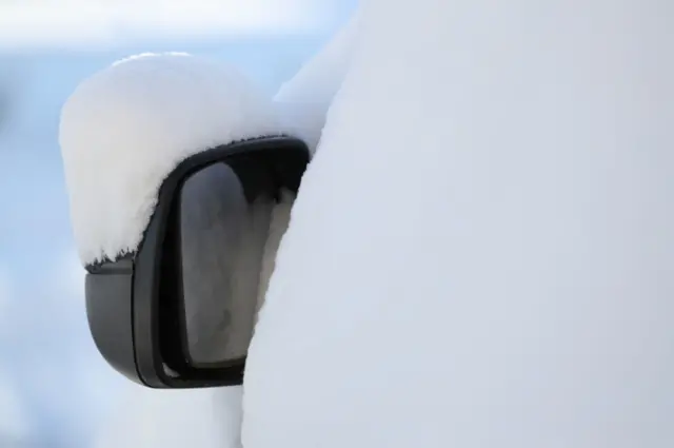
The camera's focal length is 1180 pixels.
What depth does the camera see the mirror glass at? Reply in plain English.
Looks like 39.3 inches.
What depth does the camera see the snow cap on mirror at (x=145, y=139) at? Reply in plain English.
Looks like 35.2 inches.
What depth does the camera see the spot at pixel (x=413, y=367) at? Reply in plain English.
Looks like 31.9 inches.
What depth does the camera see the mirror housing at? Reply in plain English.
Looks like 35.8 inches.
